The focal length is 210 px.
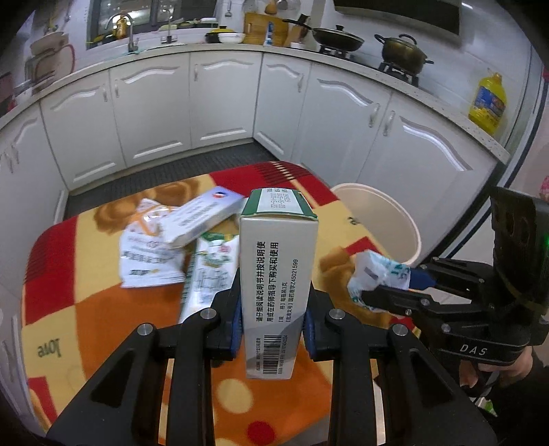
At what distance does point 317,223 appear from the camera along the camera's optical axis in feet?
0.233

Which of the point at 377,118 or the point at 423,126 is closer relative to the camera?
the point at 423,126

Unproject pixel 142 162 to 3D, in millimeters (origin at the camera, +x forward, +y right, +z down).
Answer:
(1110, -811, -392)

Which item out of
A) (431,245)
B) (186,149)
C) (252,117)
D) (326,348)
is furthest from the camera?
(252,117)

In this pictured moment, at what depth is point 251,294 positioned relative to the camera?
0.079 metres

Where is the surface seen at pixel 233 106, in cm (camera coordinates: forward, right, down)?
(120.8, -24.7, -77.2)

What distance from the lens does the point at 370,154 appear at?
0.756m

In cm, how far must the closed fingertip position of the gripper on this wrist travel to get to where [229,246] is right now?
10.0

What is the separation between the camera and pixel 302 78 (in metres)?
0.872

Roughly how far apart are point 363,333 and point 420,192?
2.511 feet

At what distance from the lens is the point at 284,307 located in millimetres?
82

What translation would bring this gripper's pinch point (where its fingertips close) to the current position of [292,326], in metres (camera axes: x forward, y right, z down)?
(-0.044, 0.009, 0.011)

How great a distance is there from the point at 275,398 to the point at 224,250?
0.160m

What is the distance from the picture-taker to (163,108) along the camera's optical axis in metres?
0.961

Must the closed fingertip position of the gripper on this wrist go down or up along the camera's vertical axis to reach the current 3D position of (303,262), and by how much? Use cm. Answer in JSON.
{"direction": "up", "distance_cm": 2.1}

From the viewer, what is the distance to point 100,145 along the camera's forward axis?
2.798ft

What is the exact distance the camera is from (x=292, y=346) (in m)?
0.092

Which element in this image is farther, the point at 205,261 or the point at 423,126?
the point at 423,126

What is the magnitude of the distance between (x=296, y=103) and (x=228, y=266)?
1.054 m

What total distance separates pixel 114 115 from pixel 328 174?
120.8 centimetres

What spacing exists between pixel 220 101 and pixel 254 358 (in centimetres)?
137.1

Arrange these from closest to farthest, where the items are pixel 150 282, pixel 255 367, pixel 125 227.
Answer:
pixel 255 367, pixel 150 282, pixel 125 227

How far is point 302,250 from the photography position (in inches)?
2.89

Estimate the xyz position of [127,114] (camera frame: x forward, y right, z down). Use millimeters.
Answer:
(846, -798, -612)

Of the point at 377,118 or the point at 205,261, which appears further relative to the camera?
the point at 377,118

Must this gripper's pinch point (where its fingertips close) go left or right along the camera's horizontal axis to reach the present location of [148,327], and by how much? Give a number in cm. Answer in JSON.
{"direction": "left", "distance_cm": 4.8}

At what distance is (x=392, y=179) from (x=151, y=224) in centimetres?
79.8
